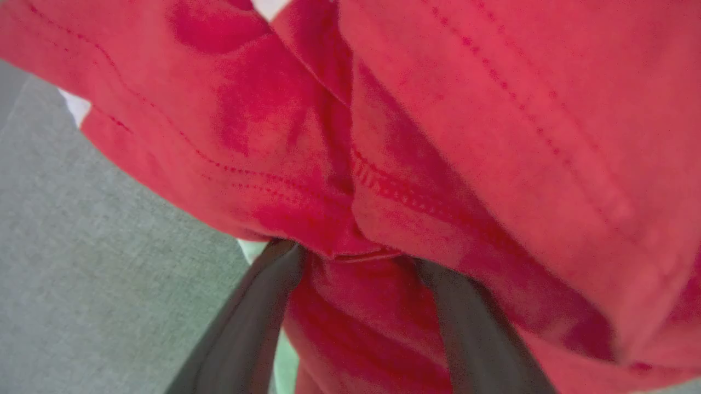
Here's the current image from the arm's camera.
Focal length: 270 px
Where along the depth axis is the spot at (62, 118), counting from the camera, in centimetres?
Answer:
8.6 centimeters
